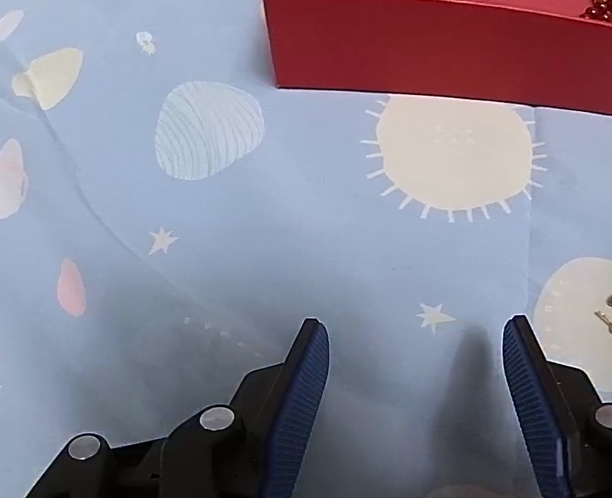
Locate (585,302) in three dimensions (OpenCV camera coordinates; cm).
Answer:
(9.2, 2.0, 13.6)

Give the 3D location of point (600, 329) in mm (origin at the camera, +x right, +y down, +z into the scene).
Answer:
(95, 29, 132)

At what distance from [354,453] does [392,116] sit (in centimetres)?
12.2

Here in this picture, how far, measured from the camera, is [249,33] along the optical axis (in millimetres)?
201

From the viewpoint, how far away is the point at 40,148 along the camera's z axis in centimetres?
17.9

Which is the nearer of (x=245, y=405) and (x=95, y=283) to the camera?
(x=245, y=405)

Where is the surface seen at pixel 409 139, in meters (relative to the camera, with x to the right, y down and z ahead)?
(0.038, -0.041, 0.169)

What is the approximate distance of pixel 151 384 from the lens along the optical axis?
138mm

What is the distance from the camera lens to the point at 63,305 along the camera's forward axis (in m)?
0.151

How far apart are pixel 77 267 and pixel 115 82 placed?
0.088m

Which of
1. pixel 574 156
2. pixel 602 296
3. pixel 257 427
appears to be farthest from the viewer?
pixel 574 156

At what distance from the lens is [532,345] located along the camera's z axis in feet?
0.321

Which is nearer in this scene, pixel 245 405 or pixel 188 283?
pixel 245 405

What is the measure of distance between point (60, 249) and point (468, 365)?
0.147 m

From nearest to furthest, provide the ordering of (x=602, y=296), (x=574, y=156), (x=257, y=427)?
1. (x=257, y=427)
2. (x=602, y=296)
3. (x=574, y=156)

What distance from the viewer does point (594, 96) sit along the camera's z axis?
15.9 cm

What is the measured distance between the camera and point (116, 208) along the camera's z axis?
16.6 centimetres

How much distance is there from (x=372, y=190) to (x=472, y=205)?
0.036 meters

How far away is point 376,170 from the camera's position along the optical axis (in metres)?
0.164

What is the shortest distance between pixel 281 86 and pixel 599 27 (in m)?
0.125

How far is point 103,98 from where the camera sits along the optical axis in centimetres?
19.1

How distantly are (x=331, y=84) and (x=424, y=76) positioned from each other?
3.7 cm

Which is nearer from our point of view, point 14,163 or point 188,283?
point 188,283
